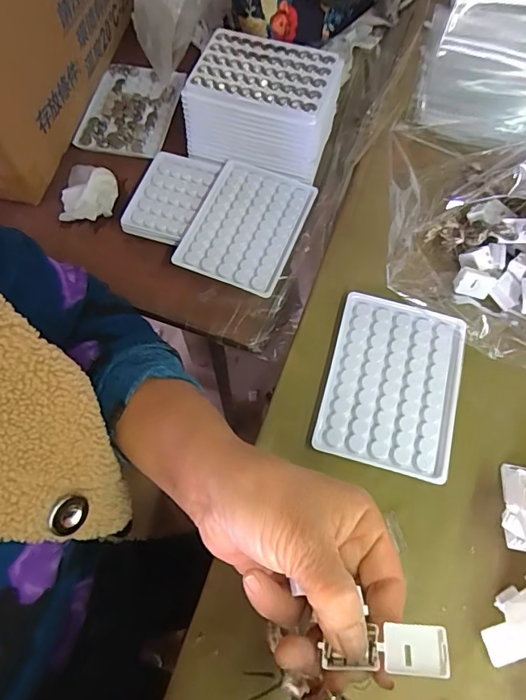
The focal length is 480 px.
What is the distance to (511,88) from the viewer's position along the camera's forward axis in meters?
0.480

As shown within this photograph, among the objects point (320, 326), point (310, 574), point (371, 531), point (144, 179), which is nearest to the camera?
point (310, 574)

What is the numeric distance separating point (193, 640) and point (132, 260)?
0.319 m

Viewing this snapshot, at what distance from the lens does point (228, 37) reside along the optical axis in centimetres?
44.3

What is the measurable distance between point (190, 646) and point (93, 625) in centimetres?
13.4

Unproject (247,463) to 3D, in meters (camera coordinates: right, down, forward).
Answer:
(-0.008, 0.059, 0.251)

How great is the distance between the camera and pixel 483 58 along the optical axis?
467 mm

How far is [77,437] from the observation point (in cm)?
27.5

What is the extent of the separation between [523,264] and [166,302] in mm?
299

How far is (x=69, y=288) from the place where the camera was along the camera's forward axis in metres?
0.352

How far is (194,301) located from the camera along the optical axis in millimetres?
432

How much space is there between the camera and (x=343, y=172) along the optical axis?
460mm

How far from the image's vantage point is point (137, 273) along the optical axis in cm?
45.0

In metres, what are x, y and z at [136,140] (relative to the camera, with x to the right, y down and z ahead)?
(-0.131, -0.218, 0.495)

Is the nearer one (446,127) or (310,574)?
(310,574)

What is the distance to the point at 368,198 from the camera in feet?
1.368

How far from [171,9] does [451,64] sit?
0.920ft

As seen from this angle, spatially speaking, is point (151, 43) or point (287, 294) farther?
point (151, 43)

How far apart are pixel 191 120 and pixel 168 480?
33.0 cm

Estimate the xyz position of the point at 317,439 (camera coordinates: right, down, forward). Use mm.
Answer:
(39, 63, 334)

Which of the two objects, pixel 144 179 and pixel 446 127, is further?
pixel 144 179

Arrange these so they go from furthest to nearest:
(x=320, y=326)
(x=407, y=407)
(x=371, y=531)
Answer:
1. (x=320, y=326)
2. (x=407, y=407)
3. (x=371, y=531)

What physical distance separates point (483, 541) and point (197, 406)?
20.8 cm
